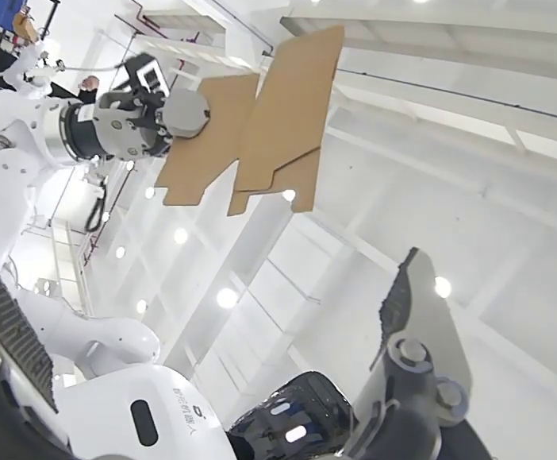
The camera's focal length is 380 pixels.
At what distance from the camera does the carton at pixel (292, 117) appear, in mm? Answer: ~357 millimetres
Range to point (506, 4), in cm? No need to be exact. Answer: ~408 centimetres
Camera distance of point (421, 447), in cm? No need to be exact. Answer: ~7 centimetres
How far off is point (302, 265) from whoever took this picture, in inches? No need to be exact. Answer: ~220 inches
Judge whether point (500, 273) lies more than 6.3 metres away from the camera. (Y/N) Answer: N
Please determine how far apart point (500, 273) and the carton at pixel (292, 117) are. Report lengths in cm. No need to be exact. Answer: ~453 centimetres
